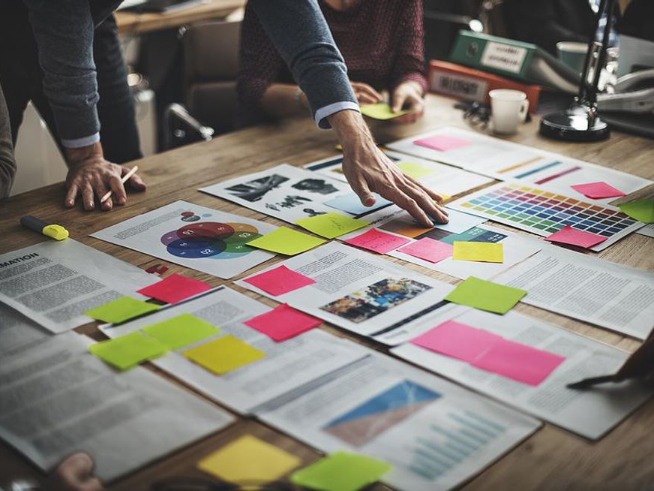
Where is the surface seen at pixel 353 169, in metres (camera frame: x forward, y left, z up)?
(1.62, -0.06, 0.16)

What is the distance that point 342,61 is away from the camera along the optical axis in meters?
1.74

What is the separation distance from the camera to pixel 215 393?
99cm

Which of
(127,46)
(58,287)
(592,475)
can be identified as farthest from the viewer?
(127,46)

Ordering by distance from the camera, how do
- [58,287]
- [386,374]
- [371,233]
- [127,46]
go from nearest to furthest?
[386,374], [58,287], [371,233], [127,46]

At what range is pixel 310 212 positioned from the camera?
1584mm

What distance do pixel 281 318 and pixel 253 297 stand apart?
0.09 metres

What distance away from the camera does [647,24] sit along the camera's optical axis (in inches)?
87.4

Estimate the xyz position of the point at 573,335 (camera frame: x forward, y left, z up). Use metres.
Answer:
(1.14, -0.37, -0.13)

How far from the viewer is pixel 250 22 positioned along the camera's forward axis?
217cm

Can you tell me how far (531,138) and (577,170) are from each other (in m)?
0.27

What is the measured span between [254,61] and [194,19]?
5.58 ft

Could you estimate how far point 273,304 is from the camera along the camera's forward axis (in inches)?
47.9

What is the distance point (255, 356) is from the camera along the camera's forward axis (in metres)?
1.07

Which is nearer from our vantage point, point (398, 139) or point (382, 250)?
point (382, 250)

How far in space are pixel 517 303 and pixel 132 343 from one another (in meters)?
0.60

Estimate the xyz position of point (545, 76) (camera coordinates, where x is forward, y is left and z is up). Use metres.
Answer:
(2.35, -0.68, 0.52)

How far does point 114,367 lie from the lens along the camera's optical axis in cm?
104

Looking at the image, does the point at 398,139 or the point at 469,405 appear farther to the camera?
the point at 398,139

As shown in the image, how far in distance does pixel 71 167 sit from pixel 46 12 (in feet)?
1.08

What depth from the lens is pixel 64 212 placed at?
157cm

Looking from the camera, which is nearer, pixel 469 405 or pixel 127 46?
pixel 469 405

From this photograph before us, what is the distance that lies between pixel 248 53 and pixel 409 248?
1.03 meters
